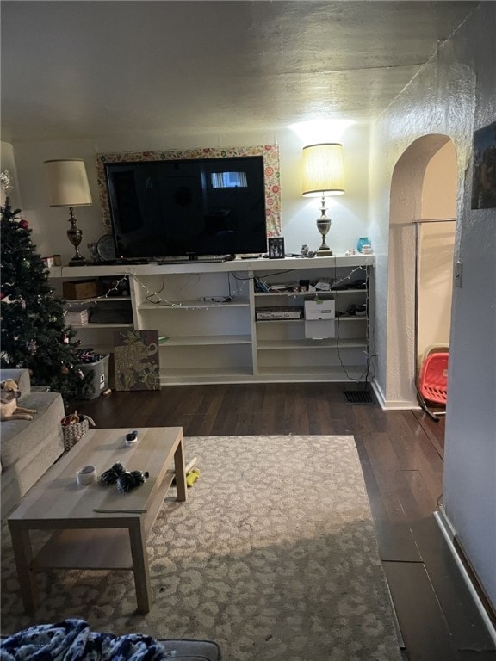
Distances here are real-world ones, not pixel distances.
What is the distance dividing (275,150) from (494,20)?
2.61 m

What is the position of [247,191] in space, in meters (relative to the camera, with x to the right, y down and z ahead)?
(0.00, -1.15, 3.79)

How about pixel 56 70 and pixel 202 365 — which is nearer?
pixel 56 70

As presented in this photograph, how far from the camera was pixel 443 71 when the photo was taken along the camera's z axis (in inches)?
78.7

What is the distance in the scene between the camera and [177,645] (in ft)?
3.59

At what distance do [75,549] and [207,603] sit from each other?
558mm

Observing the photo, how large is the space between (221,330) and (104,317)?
1.09 meters

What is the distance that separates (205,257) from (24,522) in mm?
2744

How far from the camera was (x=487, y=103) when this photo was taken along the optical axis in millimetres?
1552

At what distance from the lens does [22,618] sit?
1709mm

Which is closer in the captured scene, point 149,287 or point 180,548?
point 180,548

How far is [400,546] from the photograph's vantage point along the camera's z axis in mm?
2008

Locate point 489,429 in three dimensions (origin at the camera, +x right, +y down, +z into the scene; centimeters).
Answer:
(86, 35, 163)

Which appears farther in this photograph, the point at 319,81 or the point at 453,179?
the point at 453,179

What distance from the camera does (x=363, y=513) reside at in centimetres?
222

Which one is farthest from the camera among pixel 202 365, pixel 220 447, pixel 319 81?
pixel 202 365

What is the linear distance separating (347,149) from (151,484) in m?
3.26

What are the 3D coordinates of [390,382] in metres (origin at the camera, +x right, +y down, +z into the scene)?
(1.06, 0.39, 3.39)

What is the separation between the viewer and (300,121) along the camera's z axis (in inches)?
143

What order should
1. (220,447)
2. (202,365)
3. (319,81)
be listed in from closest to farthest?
1. (319,81)
2. (220,447)
3. (202,365)

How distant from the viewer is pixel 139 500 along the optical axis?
172 centimetres

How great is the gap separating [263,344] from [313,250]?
0.96 metres

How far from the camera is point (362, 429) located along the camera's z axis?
3.10 m
